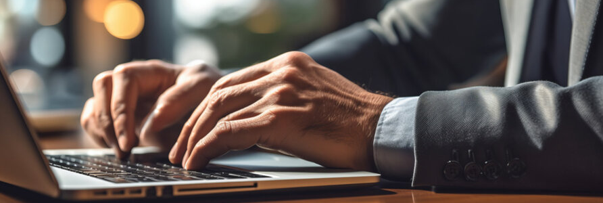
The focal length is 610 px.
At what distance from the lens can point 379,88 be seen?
1.10 metres

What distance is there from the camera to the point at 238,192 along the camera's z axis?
1.59ft

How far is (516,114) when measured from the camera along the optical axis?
0.58m

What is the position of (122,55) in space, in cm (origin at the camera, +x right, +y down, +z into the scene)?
(-167, -43, 564)

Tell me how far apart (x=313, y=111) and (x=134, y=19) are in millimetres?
5232

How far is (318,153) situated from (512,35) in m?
0.73

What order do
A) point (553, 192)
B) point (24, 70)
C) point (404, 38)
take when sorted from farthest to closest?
point (24, 70) → point (404, 38) → point (553, 192)

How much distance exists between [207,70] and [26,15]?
5.65 meters

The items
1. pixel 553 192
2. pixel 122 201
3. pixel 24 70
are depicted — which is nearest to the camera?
pixel 122 201

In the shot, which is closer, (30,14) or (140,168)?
(140,168)

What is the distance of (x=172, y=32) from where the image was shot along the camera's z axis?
5513 millimetres

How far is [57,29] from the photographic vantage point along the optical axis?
5831mm

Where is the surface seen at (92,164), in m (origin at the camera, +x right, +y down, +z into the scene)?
(-0.24, 0.07, 0.69)

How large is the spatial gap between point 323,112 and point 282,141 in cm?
5

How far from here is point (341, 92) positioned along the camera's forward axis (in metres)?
0.67

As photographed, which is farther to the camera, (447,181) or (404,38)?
(404,38)

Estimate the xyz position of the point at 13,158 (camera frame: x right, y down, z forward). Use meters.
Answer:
(-0.21, 0.04, 0.44)

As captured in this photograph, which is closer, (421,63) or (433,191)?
(433,191)

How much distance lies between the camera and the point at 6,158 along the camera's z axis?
449mm

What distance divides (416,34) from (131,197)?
1.01m

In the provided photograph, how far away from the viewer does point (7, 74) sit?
1.27ft

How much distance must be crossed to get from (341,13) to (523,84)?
368cm

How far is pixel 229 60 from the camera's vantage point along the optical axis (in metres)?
4.99
